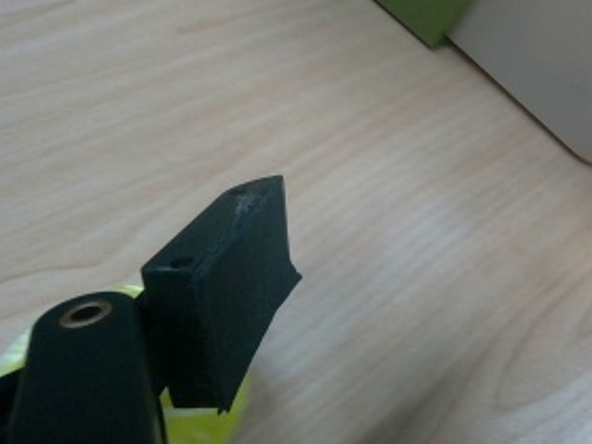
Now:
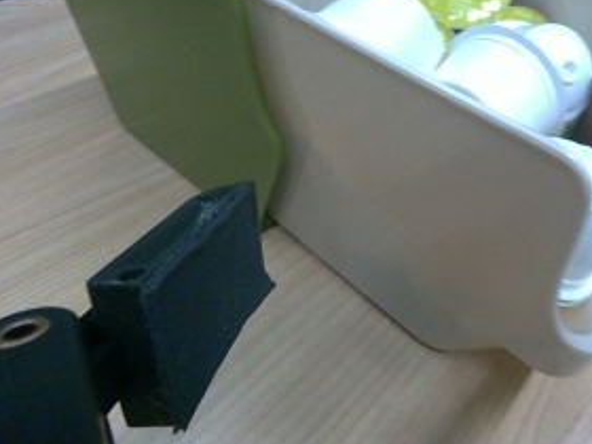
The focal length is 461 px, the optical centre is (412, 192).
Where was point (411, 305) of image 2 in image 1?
[578, 115]
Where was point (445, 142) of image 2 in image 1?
out of view
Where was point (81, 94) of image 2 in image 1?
out of view
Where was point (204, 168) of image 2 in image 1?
out of view
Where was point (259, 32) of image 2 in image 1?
out of view
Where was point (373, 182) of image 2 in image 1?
out of view
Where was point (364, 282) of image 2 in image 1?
[531, 96]
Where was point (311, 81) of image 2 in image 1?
out of view
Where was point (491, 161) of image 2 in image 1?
out of view
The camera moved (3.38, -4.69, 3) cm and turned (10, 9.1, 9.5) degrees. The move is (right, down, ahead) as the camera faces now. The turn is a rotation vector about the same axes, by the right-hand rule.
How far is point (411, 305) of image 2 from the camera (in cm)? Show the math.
In image 1: (578, 115)
Lens distortion: small
With the camera's turn undone = (578, 115) rotated by (-10, -9.1, -9.5) degrees = (490, 179)
Disparity in y = 179 - 305 = -126 px
Pixels from centre = 179 - 192 = -13 px
Depth = (focal length * move down - pixels from centre * move ahead) / disparity = (461 * (-4.69) - (-13) * 3) / (-126) = (-2162.09 - (-39)) / (-126) = -2123.09 / (-126) = 16.8 cm
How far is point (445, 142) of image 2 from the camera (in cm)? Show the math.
In image 1: out of view, so can't triangulate
Depth by eye ~ 10.7 cm
